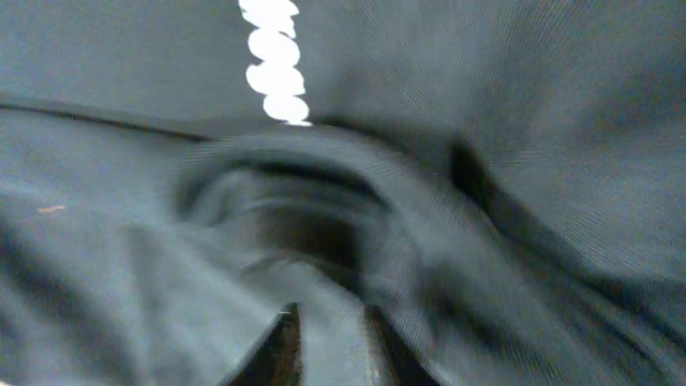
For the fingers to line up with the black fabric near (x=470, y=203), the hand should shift 4.3 centimeters to the right.
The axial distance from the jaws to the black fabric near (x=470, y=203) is 3.1 centimeters.
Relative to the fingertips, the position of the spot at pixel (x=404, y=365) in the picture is lower.
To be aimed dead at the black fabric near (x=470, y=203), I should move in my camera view up.
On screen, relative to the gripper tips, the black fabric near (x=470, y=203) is higher.
